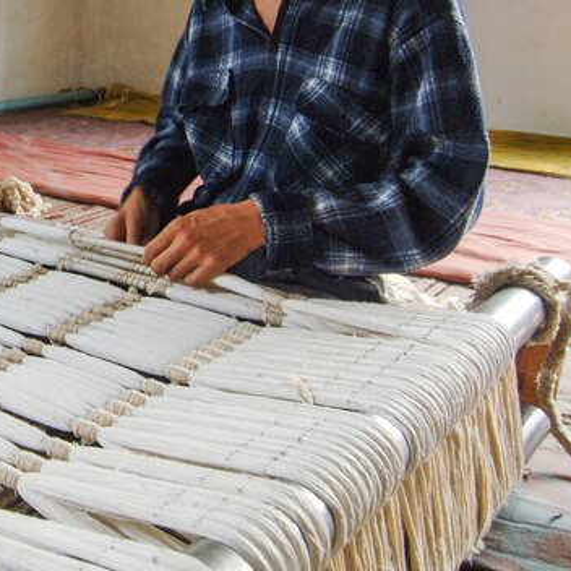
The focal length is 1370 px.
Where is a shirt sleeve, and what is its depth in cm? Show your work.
Position in the image: (411, 172)
Endpoints: (323, 270), (472, 59)
Size in pixels = sqrt((472 - 323)^2 + (270 - 59)^2) = 258 px
Real size ≈ 36.4 cm
Distance = focal length * real size / size in pixels = 1370 * 36.4 / 258 = 193.3 cm
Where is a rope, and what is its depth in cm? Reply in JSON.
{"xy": [553, 338], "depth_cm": 192.4}
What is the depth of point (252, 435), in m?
1.515
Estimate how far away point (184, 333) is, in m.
1.806
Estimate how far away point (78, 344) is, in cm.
179.9
